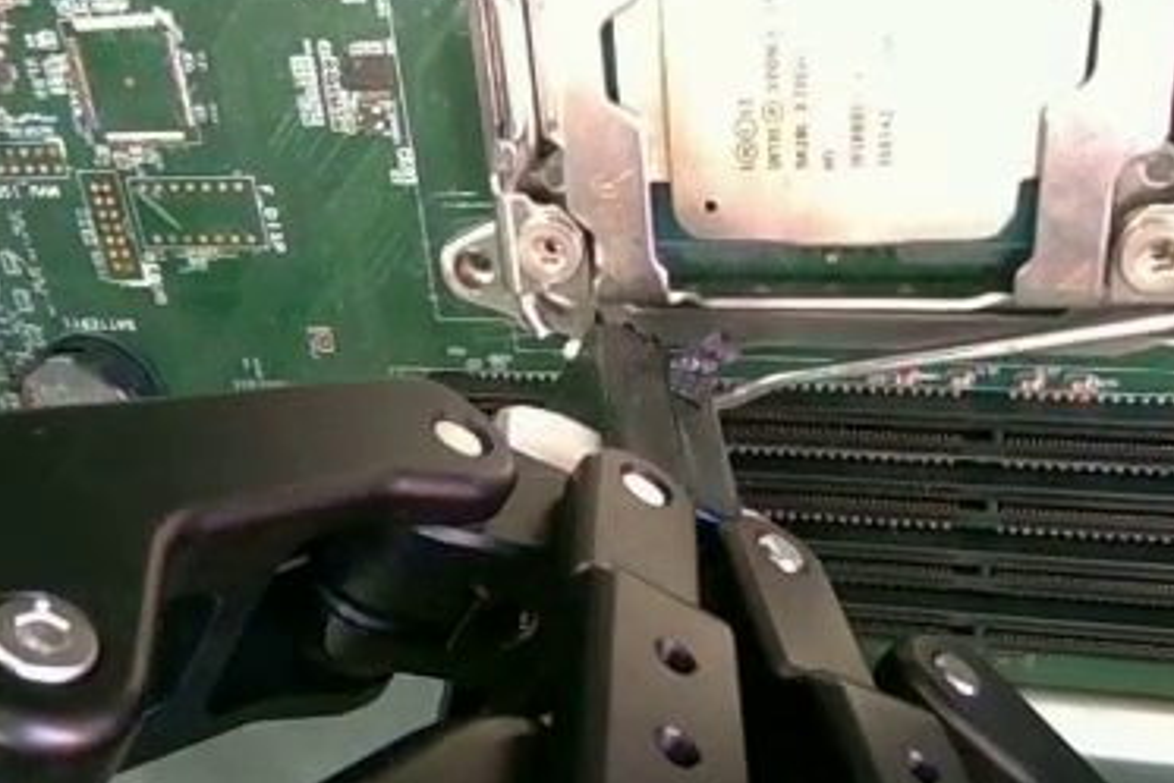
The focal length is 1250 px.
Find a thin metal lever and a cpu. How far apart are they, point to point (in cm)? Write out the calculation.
Thin metal lever: at (958, 360), depth ≈ 15.1 cm
Cpu: at (876, 29), depth ≈ 12.9 cm
Offset in the image plane ≈ 3.6 cm
Depth offset = 15.1 - 12.9 = 2.2 cm
Straight-line distance = √(offset in the image plane² + depth offset²) = √(3.6² + 2.2²) = 4.2 cm
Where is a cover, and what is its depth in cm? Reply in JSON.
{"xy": [552, 45], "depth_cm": 14.0}
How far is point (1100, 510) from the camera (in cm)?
15.7
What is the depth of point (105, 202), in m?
0.177
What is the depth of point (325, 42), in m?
0.155
